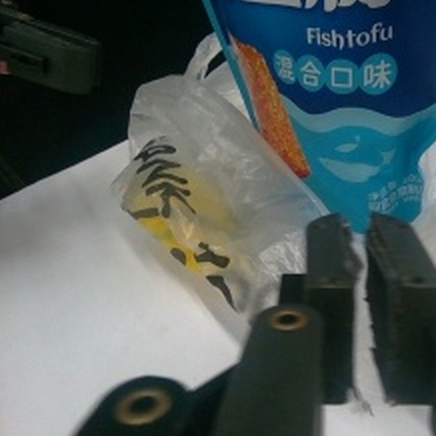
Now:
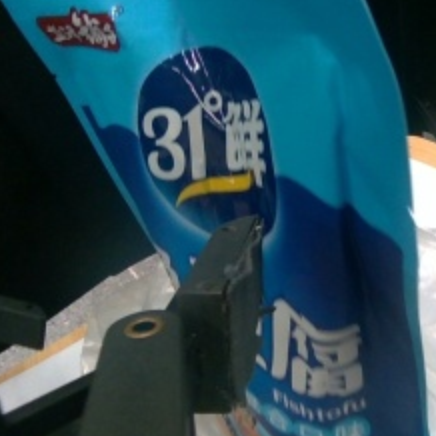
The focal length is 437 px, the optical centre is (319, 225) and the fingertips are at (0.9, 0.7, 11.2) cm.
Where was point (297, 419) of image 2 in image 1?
[328, 58]
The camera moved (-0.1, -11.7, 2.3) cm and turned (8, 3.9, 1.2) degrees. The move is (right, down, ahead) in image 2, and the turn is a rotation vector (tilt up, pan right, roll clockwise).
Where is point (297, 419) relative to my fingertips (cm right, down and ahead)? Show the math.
Match in image 1: (328, 58)
Lens distortion: small
Without the rotation = (328, 58) rotated by (-8, -3.9, -1.2) degrees = (296, 125)
Shift in y = 125 - 419 = -294 px
Pixels from centre = 125 - 225 = -100 px
Depth = (focal length · move down - pixels from centre · move ahead) / shift = (437 · (-11.7) - (-100) · 2.3) / (-294) = (-5112.9 - (-230)) / (-294) = -4882.9 / (-294) = 16.6 cm
Right of the camera = (x - centre x) · depth / focal length = (297 - 319) · 16.6 / 437 = -0.8 cm
Down from the camera = (y - centre y) · depth / focal length = (419 - 225) · 16.6 / 437 = 7.4 cm
Offset = (right, down, depth) - fingertips = (-0.8, 7.4, 16.6) - (0.9, 0.7, 11.2) = (-1.7, 6.7, 5.4) cm
Between the fingers? no
